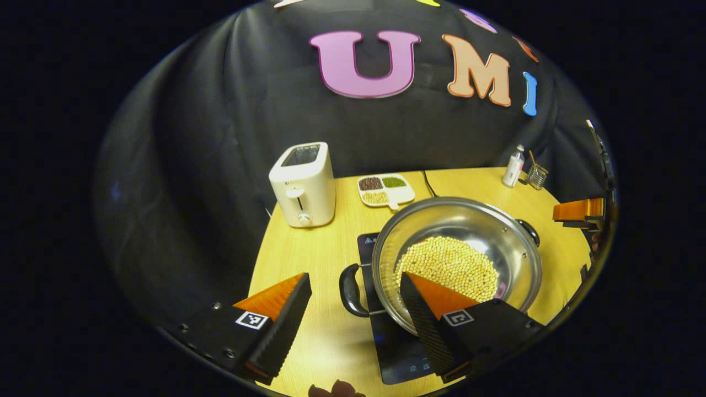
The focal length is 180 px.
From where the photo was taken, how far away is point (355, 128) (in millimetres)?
478

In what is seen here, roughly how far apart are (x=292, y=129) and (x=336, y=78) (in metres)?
0.213

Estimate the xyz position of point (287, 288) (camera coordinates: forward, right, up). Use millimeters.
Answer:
(107, -48, -71)

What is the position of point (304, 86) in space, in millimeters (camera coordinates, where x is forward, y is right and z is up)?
(373, -133, 357)

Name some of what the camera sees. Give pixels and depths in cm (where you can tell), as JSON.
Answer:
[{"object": "yellow table", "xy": [309, 253], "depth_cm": 34.7}, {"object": "black induction cooktop", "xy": [394, 353]}, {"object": "pot", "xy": [456, 256], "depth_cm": 24.7}]

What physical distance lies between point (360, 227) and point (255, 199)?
39.7 cm

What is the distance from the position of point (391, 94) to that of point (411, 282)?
49.9cm

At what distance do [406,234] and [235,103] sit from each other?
584 millimetres

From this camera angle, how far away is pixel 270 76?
1.090 feet

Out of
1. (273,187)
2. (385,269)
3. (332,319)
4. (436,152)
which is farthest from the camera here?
(436,152)

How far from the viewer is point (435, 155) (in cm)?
56.1

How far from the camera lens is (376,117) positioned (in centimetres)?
45.4

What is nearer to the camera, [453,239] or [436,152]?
[453,239]

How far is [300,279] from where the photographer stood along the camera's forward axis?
122mm

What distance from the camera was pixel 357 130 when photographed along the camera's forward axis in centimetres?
48.2

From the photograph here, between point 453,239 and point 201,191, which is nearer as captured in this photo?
point 453,239

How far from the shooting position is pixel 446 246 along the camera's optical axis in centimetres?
26.3

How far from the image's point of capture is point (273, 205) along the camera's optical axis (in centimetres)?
60.3
